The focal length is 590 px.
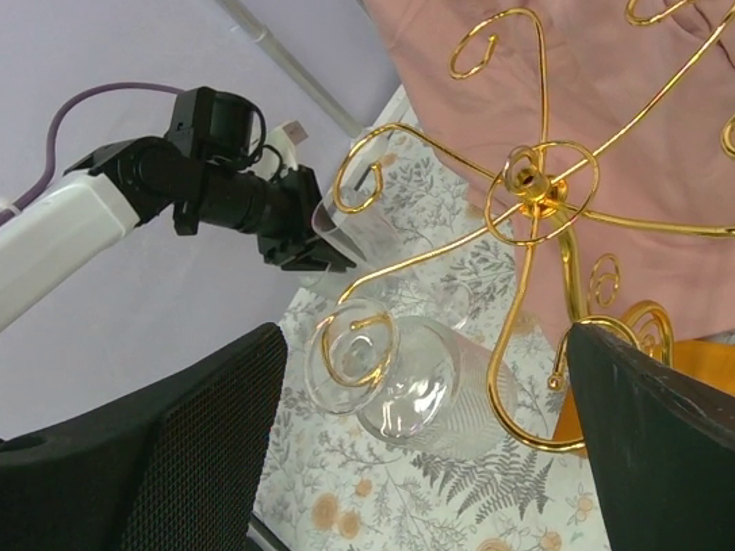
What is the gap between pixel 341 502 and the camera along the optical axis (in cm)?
65.2

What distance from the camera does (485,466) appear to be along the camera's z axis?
1.847 ft

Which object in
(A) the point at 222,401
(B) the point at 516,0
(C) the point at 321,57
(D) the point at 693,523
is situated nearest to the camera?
(D) the point at 693,523

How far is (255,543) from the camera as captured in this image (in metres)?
0.687

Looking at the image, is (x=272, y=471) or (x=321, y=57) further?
(x=321, y=57)

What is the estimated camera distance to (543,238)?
249mm

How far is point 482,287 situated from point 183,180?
341 millimetres

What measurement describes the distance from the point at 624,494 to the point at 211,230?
0.781 metres

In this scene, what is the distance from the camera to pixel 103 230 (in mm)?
477

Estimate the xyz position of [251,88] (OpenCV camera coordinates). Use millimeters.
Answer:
(-158, -258, 821)

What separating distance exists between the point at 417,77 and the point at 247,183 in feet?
0.782

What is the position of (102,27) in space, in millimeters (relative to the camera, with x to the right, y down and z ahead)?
(-301, -284, 695)

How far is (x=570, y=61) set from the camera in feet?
1.482

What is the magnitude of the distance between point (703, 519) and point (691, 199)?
1.302ft

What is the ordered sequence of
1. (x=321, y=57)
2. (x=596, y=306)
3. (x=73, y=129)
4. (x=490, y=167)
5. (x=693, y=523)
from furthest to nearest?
(x=321, y=57) > (x=73, y=129) > (x=490, y=167) > (x=596, y=306) > (x=693, y=523)

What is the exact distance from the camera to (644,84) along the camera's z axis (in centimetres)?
36.2

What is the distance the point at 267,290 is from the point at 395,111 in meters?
0.348

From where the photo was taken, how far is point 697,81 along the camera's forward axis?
321mm

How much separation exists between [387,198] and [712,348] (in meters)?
0.508

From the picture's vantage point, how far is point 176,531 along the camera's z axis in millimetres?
92

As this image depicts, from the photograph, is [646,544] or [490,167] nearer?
[646,544]

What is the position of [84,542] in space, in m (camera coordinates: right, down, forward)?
(-0.031, 0.030, 0.068)

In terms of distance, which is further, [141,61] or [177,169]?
[141,61]
